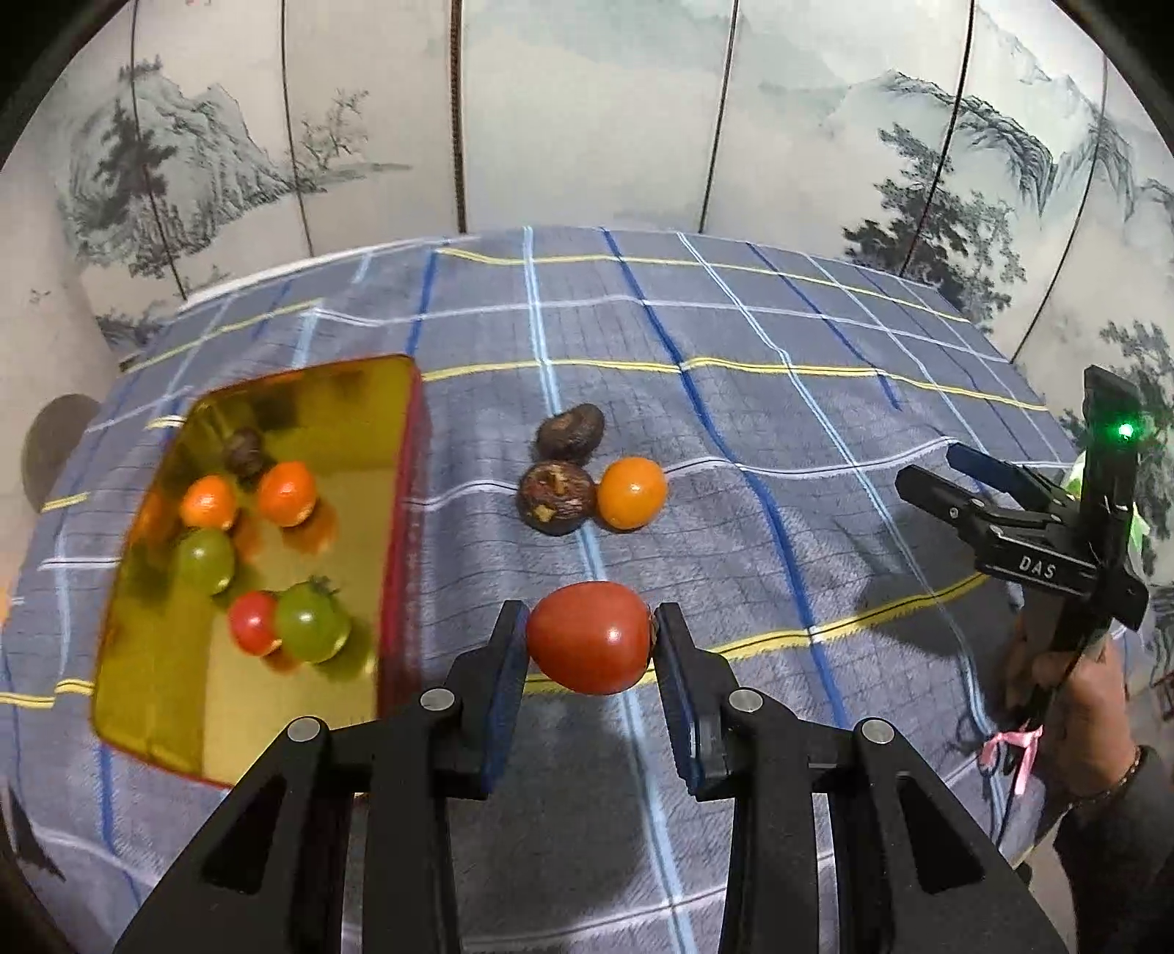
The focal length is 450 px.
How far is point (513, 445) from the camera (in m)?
0.266
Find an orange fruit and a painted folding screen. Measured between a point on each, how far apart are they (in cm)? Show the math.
Orange fruit: at (631, 494), depth: about 21.8 cm
Painted folding screen: at (587, 110), depth: about 59.5 cm
Gap across the image: about 70.1 cm
Depth gap = 59.5 - 21.8 = 37.7 cm
Total distance = sqrt(gap across the image^2 + depth gap^2) = sqrt(70.1^2 + 37.7^2) = 79.6 cm
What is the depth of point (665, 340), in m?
0.349
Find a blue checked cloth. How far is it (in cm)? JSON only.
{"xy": [771, 455], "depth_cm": 27.5}
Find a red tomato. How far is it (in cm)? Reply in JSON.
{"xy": [587, 637], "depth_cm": 10.4}
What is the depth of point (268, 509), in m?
0.201
